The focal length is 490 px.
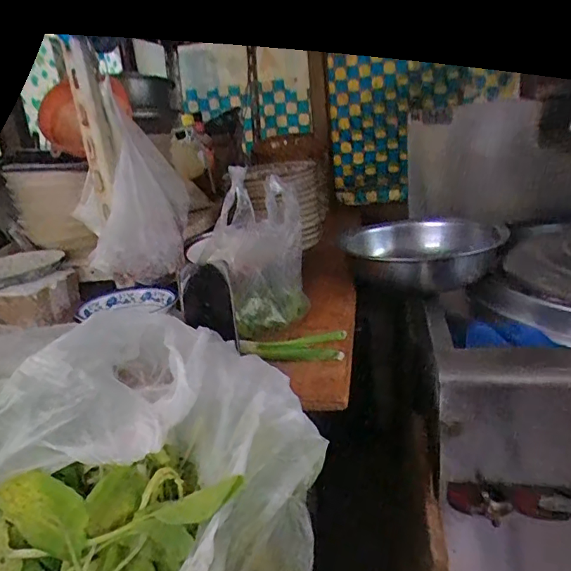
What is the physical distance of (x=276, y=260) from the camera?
0.779 metres

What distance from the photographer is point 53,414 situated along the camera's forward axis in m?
0.395

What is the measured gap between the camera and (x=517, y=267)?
3.420 feet

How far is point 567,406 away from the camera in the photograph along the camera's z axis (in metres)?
0.710

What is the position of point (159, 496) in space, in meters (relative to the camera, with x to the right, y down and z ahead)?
(-0.114, 0.190, 0.444)

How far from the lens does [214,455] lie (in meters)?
0.472

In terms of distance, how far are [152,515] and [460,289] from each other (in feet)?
2.528

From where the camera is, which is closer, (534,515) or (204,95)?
(534,515)

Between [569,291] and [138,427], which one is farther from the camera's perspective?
[569,291]

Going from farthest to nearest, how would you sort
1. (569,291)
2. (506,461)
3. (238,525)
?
1. (569,291)
2. (506,461)
3. (238,525)

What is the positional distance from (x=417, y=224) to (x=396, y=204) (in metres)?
0.673

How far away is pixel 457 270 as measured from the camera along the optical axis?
95.0cm

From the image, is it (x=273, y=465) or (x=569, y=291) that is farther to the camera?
(x=569, y=291)

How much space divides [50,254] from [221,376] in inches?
18.22

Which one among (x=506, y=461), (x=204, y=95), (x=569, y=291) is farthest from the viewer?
(x=204, y=95)

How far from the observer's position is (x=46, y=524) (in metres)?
0.381

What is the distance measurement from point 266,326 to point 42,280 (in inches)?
13.71

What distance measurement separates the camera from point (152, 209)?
778 mm

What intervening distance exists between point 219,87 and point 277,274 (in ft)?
3.878

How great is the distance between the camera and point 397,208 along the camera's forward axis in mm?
1805

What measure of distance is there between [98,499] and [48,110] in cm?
65.0

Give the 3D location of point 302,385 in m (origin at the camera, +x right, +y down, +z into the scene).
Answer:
(0.022, 0.135, 0.668)

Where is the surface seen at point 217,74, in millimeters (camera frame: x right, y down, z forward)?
(-237, -739, 1717)
